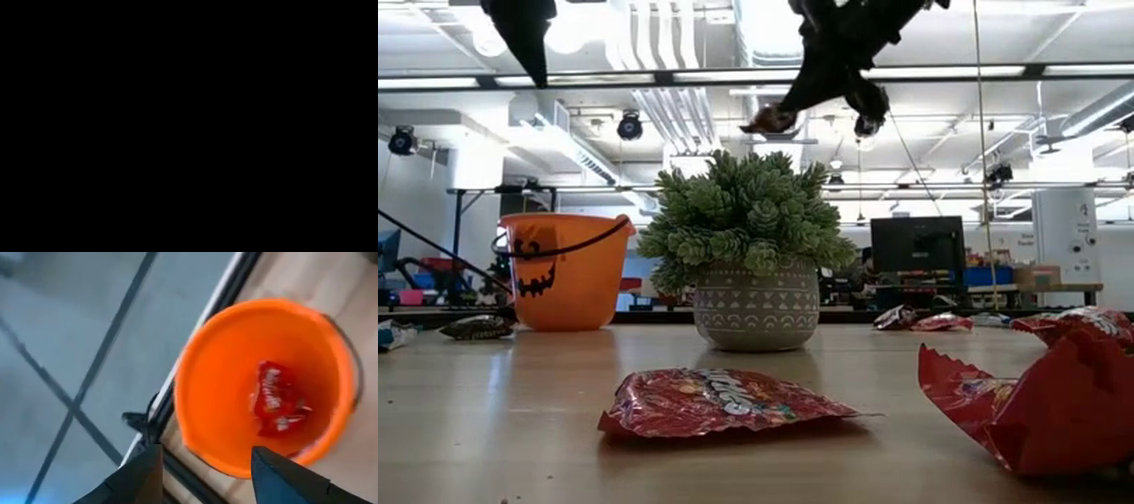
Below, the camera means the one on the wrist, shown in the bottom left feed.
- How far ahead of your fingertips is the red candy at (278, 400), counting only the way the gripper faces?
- Around 23.6 cm.
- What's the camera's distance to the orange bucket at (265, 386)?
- Around 36.2 cm.
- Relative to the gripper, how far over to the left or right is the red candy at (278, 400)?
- Right: 10.5 cm.
